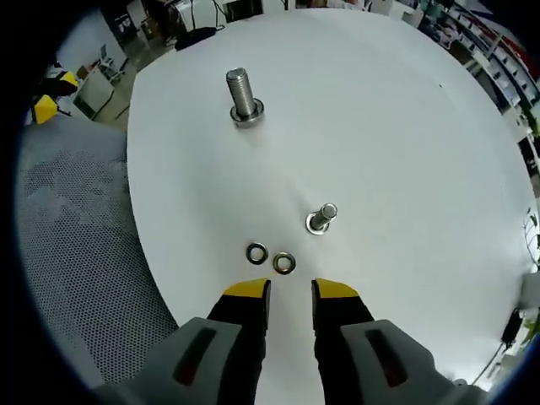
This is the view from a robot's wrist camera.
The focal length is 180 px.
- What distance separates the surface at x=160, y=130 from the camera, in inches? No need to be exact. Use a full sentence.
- Along the camera's viewing axis, the surface at x=160, y=130 is 8 in out.
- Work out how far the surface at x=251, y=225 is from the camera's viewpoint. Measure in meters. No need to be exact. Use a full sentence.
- From the viewpoint of this photo, the surface at x=251, y=225 is 0.16 m away.
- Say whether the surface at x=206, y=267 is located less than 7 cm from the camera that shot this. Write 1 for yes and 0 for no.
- 0
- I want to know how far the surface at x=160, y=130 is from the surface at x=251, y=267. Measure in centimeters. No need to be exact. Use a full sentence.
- A string stretched from the surface at x=160, y=130 to the surface at x=251, y=267 would measure 22 cm.
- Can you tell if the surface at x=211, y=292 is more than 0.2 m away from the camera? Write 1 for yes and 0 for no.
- 0
